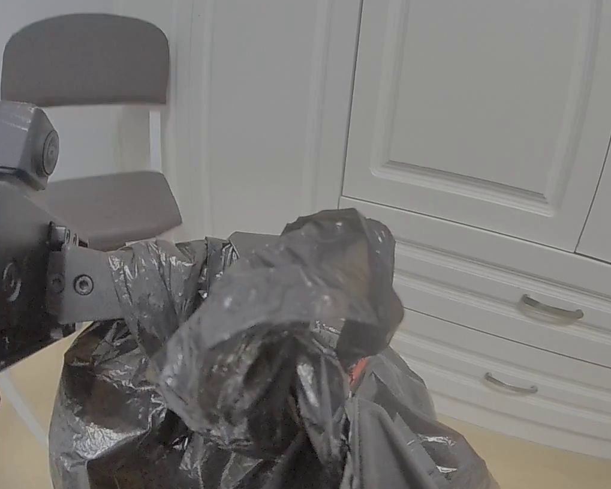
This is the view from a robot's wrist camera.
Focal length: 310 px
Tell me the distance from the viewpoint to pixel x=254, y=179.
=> approx. 63.8 centimeters
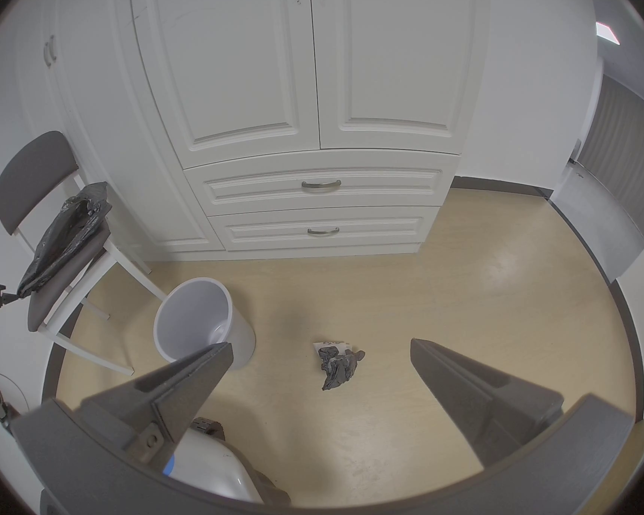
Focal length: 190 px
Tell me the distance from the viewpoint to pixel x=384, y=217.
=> approx. 62.3 centimeters
